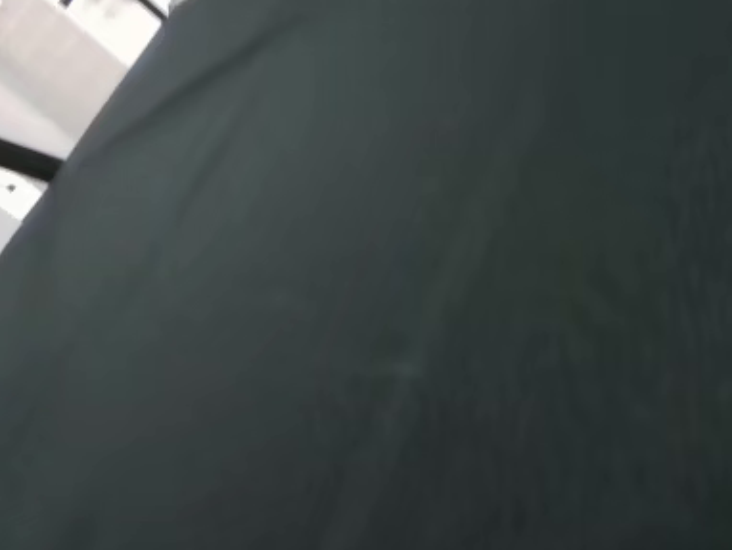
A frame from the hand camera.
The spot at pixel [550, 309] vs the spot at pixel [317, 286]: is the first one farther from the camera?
no
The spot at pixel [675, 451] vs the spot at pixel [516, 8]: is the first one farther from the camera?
no
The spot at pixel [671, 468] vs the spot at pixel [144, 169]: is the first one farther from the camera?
no
